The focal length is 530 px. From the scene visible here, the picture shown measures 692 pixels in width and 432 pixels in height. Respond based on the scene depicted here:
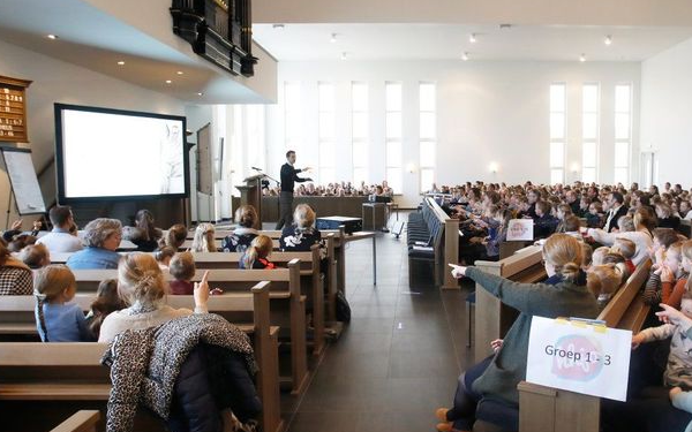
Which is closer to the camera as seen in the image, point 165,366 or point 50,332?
point 165,366

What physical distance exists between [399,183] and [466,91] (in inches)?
168

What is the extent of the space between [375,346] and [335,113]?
15.8 metres

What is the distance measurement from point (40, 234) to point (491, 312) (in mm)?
4671

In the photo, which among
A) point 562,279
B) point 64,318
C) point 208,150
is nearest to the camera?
point 562,279

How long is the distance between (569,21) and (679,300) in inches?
439

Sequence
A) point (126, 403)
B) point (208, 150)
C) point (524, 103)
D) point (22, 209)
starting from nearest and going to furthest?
point (126, 403) < point (22, 209) < point (208, 150) < point (524, 103)

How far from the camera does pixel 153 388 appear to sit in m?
2.09

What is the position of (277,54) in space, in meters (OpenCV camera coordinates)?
(-2.25, -5.58, 18.46)

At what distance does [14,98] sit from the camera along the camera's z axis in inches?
307

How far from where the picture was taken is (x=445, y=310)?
5.85 m

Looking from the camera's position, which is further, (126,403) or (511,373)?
(511,373)

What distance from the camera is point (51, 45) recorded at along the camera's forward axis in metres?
7.68

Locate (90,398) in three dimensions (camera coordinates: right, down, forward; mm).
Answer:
(-952, 690, 2232)

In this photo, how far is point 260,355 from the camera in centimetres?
300

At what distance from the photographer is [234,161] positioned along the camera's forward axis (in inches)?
677

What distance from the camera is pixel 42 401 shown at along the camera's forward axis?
2.41 metres

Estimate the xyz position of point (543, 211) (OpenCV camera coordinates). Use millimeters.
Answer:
(2849, -64, 7223)

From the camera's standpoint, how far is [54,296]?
2913 mm

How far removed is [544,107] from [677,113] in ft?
16.2

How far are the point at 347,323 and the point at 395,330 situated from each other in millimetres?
532

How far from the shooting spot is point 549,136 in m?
18.7

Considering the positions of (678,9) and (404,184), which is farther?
(404,184)
